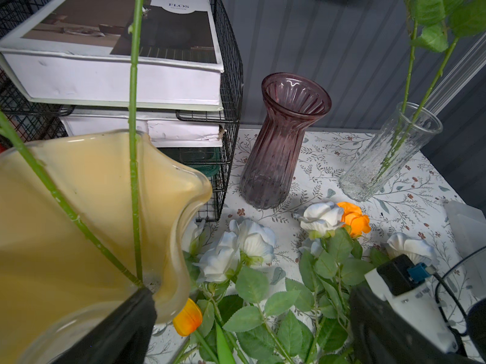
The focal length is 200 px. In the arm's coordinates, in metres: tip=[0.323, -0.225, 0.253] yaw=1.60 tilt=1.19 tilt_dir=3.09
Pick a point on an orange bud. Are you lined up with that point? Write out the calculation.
Orange bud: at (188, 320)
Going straight down, the gripper lands at: (220, 342)
Offset right in the picture ≈ -0.042 m
Offset up in the picture ≈ 0.020 m
Picture right, in the arm's axes = (cos(yaw), sin(yaw)) = (cos(1.60), sin(1.60)) = (-0.029, 1.000)
Picture up, in the arm's axes = (-sin(yaw), cos(yaw)) = (-1.000, -0.029)
Move = offset right × picture right + offset up × picture up = -0.042 × (-0.029, 1.000) + 0.020 × (-1.000, -0.029) = (-0.019, -0.043) m
New position = tip + move = (0.323, -0.225) + (-0.019, -0.043) = (0.304, -0.268) m
Length of the move = √((-0.019)² + (-0.043)²) = 0.047 m
Lined up (within 0.02 m)? 0.047 ≥ 0.02, so no
